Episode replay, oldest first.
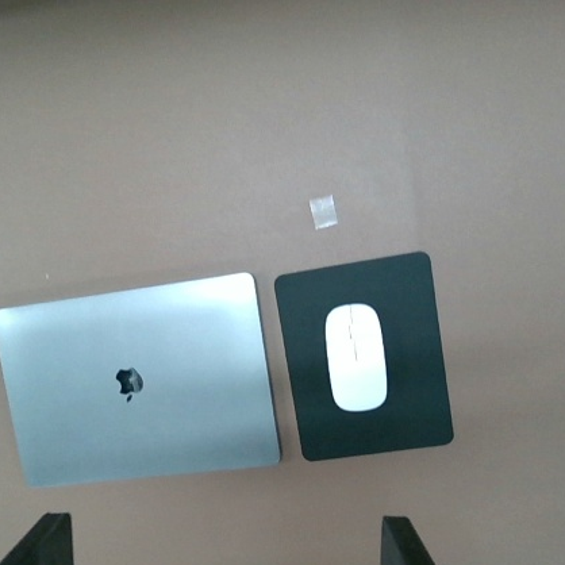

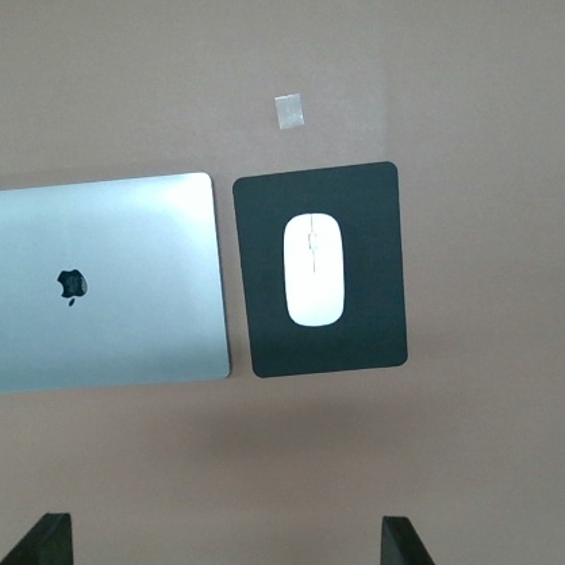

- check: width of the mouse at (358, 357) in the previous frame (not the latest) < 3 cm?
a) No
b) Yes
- a)
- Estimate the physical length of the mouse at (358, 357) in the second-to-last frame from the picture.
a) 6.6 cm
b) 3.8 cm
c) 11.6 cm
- c)
